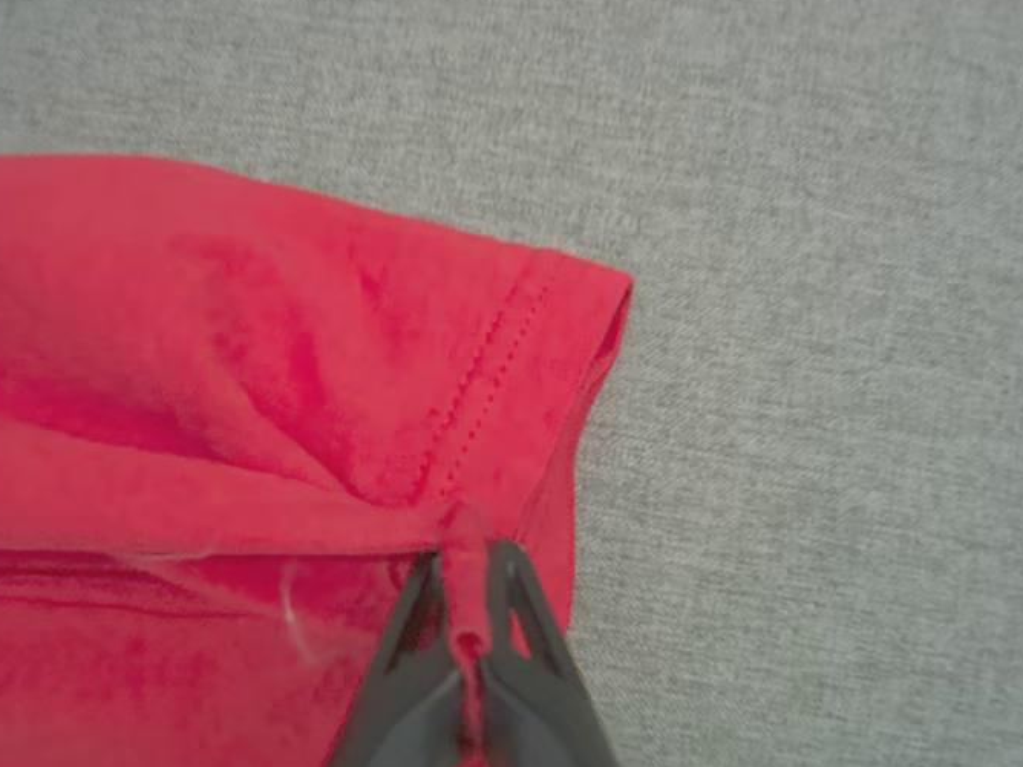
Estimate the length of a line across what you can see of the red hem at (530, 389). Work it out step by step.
Real size ~ 2.1 cm
Edge pixels: (473, 361), (583, 415)
Size in pixels = sqrt((583 - 473)**2 + (415 - 361)**2) = 123 px
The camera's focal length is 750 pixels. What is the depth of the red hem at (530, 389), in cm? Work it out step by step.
Distance from the camera = focal length * real size / size in pixels = 750 * 2.1 / 123 = 12.8 cm
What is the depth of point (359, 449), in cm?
12.7
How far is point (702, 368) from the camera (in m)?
0.136
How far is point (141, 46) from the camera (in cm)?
14.8
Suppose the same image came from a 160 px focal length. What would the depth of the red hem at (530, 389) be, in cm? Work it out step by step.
Distance from the camera = focal length * real size / size in pixels = 160 * 2.1 / 123 = 2.7 cm
